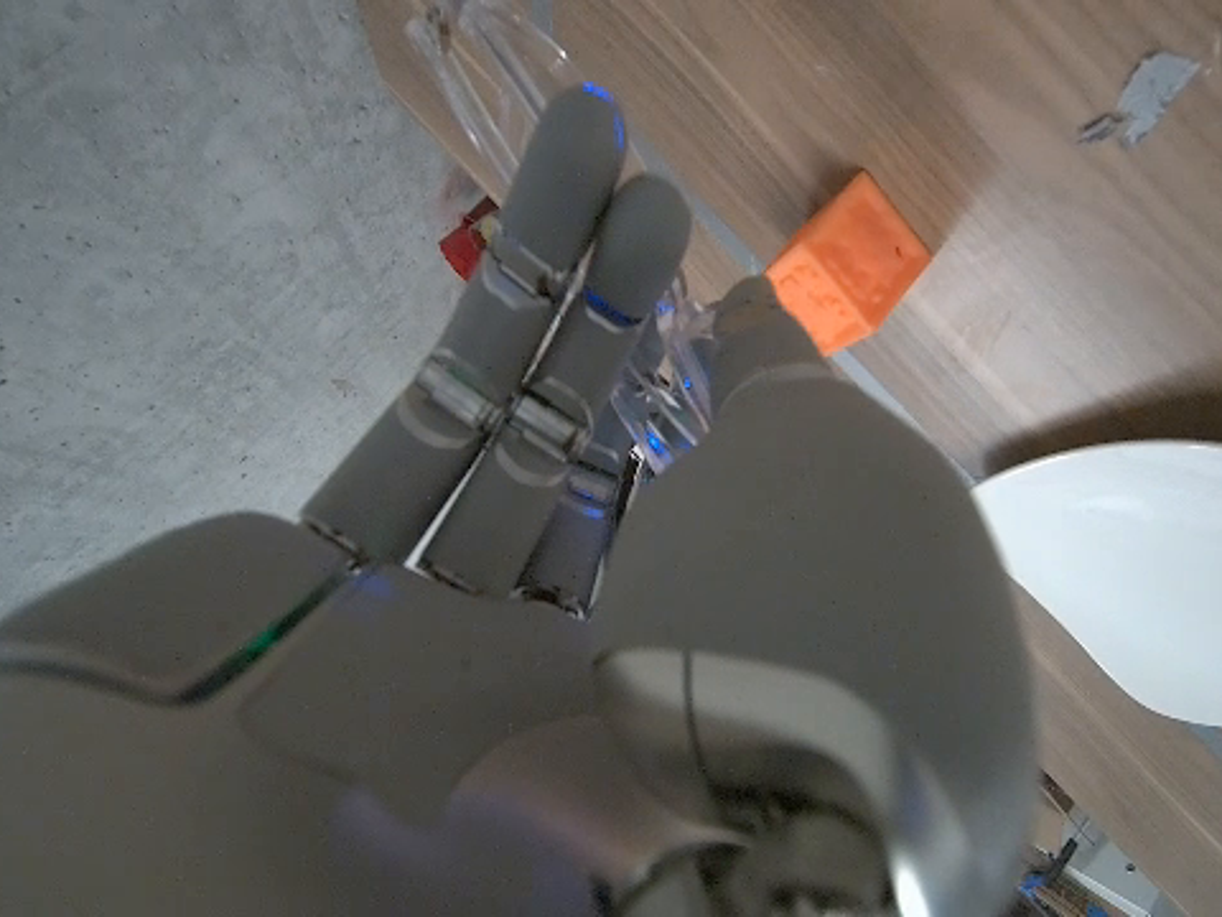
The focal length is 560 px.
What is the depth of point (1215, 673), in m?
0.33
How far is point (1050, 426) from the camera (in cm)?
31.1
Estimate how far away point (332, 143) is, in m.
0.63
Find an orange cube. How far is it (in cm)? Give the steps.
Location: (849, 266)
Endpoints: (807, 222), (890, 312)
Size in pixels = sqrt((890 - 807)**2 + (312 - 222)**2) = 122 px
Real size ~ 5.8 cm
Distance from the camera = focal length * real size / size in pixels = 560 * 5.8 / 122 = 26.6 cm
